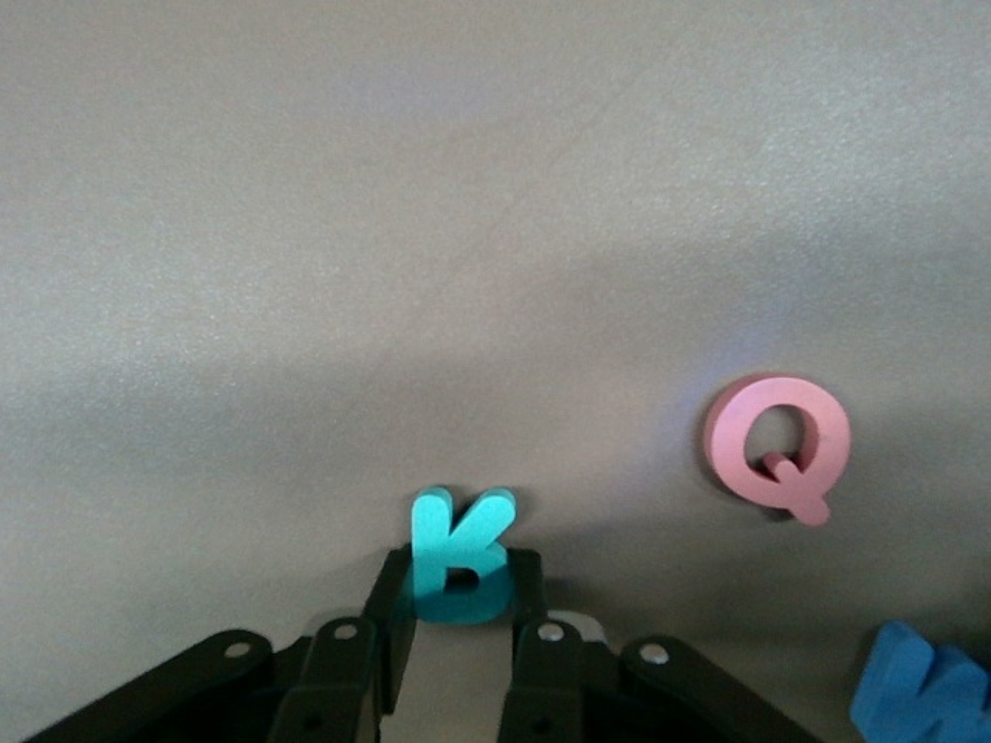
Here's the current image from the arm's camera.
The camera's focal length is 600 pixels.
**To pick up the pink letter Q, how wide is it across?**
1.3 inches

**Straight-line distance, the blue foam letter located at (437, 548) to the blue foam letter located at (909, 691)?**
4.8 inches

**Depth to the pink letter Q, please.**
5.6 inches

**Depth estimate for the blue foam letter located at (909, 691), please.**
5.8 inches

